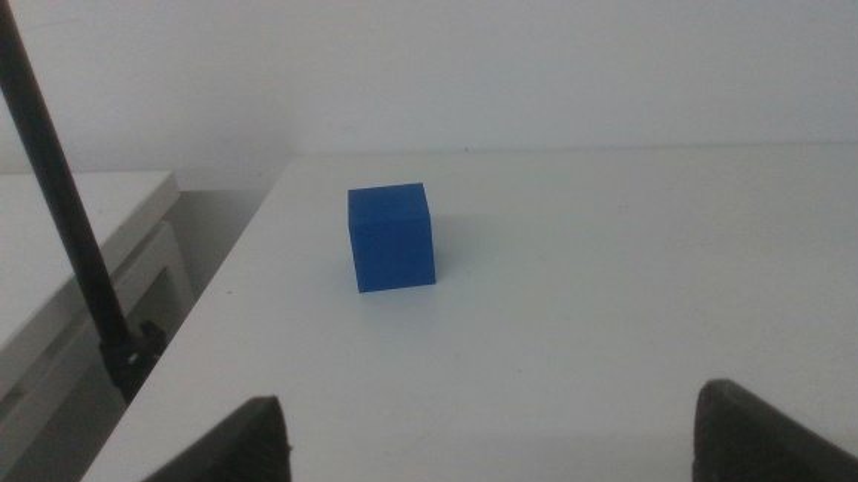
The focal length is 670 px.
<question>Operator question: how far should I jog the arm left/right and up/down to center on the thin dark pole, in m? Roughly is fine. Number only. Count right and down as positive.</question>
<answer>(-0.27, -0.03)</answer>
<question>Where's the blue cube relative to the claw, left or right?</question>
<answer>left</answer>
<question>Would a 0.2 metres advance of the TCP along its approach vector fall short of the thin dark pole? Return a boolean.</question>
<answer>True</answer>
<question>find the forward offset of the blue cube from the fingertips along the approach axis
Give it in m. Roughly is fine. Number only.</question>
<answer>0.30</answer>
